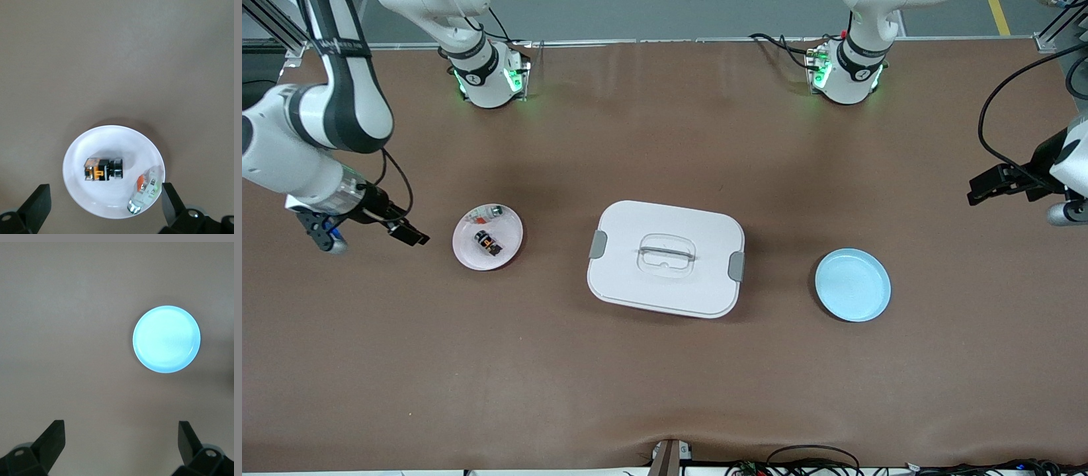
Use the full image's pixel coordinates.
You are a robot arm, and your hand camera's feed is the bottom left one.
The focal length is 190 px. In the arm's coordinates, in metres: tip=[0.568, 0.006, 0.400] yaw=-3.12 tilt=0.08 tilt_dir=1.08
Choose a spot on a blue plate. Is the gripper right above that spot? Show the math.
Blue plate: pixel (167, 339)
Going straight down, the gripper lands at: (135, 358)
Gap right in the picture: about 0.090 m
Gap up in the picture: about 0.054 m
Picture right, in the arm's axes = (cos(yaw), sin(yaw)) = (cos(-3.12), sin(-3.12)) = (-1.000, -0.022)
Picture up, in the arm's axes = (-sin(yaw), cos(yaw)) = (0.022, -1.000)
Move = gap right * picture right + gap up * picture up = 0.090 * (-1.000, -0.022) + 0.054 * (0.022, -1.000) = (-0.089, -0.056) m
Target = tip + move = (0.568, 0.006) + (-0.089, -0.056) = (0.479, -0.050) m
Length of the move = sqrt((-0.089)^2 + (-0.056)^2) = 0.105 m
Lined up (within 0.02 m)? 0.105 >= 0.02, so no
